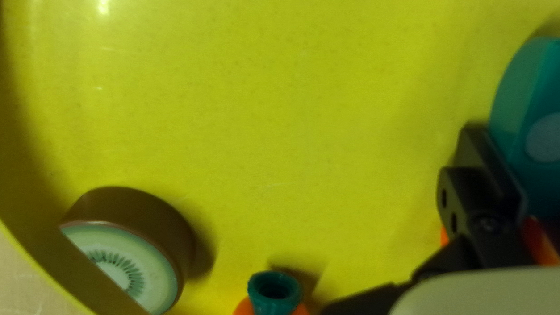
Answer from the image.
point 229,23/point 316,172 farther from lens: Point 316,172.
the halved kiwi @ 127,254 → point 278,43 length: 3.5 inches.
measured depth of the halved kiwi @ 127,254: 6.6 inches.
